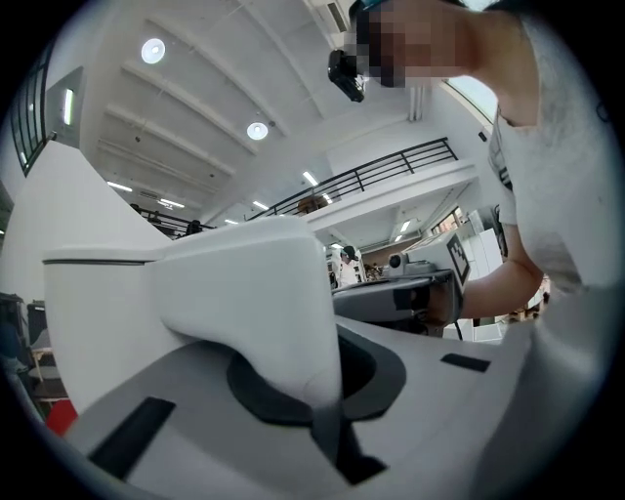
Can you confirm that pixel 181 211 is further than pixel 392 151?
Yes

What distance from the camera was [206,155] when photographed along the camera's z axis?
4072 millimetres

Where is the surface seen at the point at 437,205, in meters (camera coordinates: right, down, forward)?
(3.889, -1.332, 3.689)

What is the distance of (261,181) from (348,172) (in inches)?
127.84

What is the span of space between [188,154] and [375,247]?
898.5cm

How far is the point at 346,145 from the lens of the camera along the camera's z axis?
3723 millimetres

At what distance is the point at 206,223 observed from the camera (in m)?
6.449

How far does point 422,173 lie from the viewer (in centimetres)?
247.1

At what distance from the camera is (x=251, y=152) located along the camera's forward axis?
15.493 feet

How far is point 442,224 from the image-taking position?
479.2 centimetres

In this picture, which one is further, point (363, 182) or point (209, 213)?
point (209, 213)

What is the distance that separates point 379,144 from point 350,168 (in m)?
1.119

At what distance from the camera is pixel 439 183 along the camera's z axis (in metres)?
2.352

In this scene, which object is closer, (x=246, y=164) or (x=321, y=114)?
(x=321, y=114)

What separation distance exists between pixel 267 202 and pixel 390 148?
217.23 inches

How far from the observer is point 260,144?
446.0cm

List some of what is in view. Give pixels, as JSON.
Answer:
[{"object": "handle", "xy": [257, 302]}]

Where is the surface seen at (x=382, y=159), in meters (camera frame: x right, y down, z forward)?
(1.715, -2.169, 3.086)
